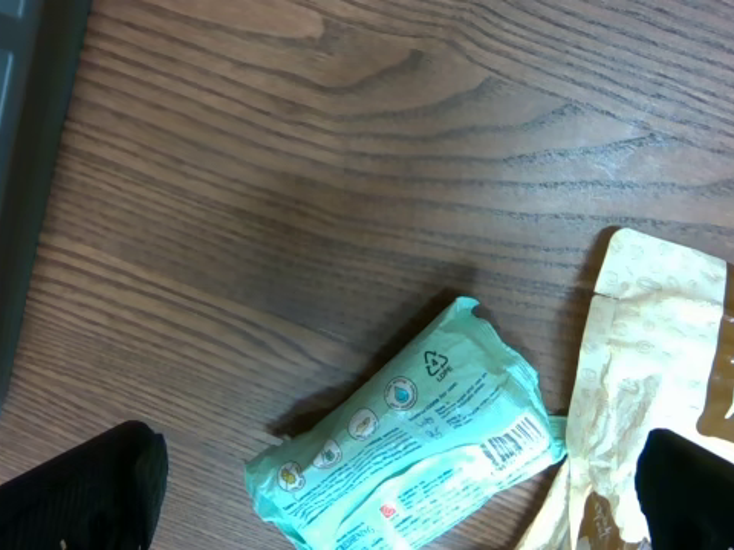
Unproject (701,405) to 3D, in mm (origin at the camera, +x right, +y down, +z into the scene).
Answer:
(115, 45, 164)

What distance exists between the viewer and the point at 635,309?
17.4cm

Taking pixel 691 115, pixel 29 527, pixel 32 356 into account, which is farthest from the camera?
pixel 32 356

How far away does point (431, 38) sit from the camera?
18.7 centimetres

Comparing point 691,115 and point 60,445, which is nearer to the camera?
point 691,115

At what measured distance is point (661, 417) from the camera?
0.547 ft

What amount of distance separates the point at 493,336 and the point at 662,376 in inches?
2.42

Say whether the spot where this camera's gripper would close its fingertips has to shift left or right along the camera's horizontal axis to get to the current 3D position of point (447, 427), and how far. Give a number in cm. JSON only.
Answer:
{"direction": "right", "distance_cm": 2.7}

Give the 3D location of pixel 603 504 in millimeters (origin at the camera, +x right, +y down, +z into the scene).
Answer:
(90, 88, 184)

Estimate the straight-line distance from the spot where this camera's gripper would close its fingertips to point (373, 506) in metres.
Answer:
0.12

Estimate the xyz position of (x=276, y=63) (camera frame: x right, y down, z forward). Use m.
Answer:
(-0.036, -0.083, 0.198)

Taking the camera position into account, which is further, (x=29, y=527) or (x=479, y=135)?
(x=479, y=135)

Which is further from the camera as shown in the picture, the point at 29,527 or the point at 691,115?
the point at 691,115

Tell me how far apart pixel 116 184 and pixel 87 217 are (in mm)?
21

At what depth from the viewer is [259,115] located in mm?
203

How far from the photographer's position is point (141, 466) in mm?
91

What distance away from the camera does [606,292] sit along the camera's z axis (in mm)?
178

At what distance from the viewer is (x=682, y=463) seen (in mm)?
79

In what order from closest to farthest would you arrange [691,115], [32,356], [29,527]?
[29,527]
[691,115]
[32,356]

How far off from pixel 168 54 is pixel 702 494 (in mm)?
222

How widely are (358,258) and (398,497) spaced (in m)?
0.10

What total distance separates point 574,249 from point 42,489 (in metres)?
0.18

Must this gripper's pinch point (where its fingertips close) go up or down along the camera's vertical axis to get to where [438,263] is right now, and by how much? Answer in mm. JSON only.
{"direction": "up", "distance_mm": 39}

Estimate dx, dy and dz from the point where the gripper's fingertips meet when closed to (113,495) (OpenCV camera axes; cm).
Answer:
(-4.7, 0.3, -1.1)

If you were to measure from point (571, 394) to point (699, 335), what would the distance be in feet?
0.19

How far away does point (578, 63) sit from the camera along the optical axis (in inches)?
7.08

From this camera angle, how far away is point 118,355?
23.5 centimetres
